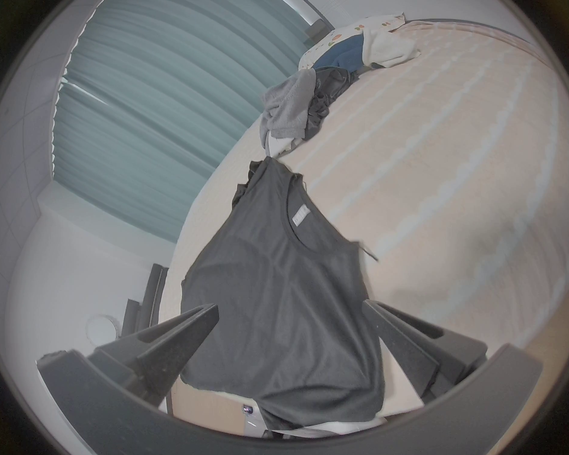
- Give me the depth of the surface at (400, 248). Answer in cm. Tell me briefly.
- Around 12.3 cm.
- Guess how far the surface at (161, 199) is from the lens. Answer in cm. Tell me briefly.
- It's about 172.7 cm away.
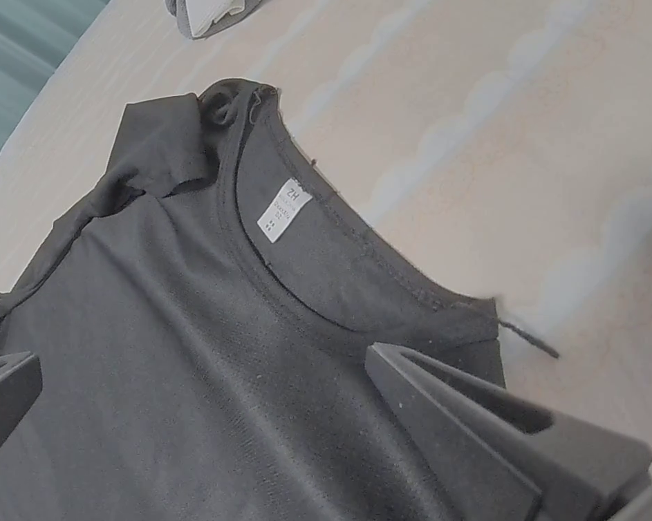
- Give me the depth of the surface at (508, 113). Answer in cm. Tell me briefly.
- Around 14.3 cm.
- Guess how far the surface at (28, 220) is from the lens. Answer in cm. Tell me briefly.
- It's about 42.7 cm away.
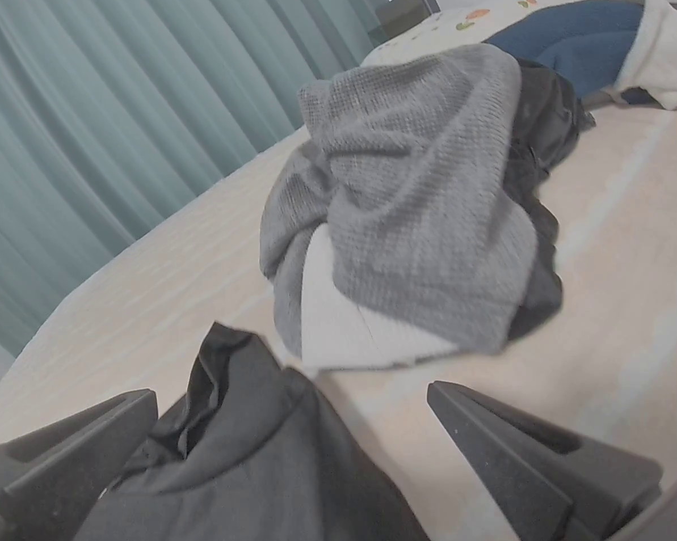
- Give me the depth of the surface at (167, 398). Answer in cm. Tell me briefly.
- Around 21.6 cm.
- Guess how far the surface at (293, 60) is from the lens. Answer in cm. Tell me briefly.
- It's about 107.8 cm away.
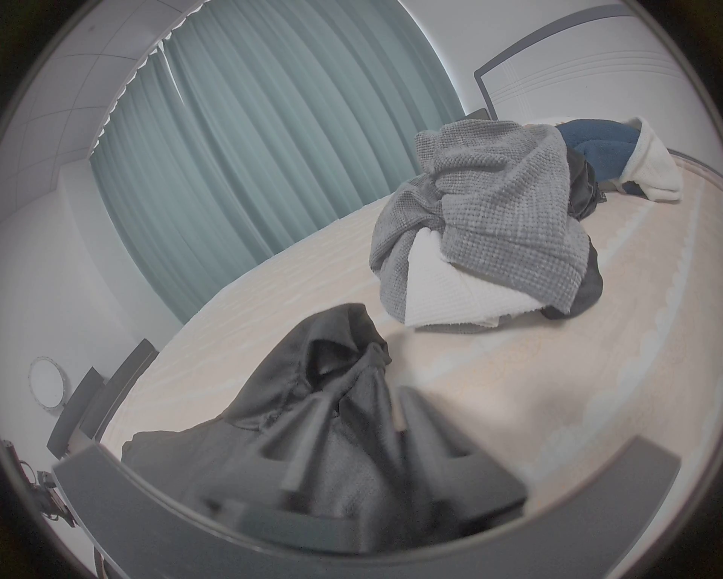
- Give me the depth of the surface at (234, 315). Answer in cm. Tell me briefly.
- Around 45.3 cm.
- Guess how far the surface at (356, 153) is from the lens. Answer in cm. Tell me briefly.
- It's about 108.7 cm away.
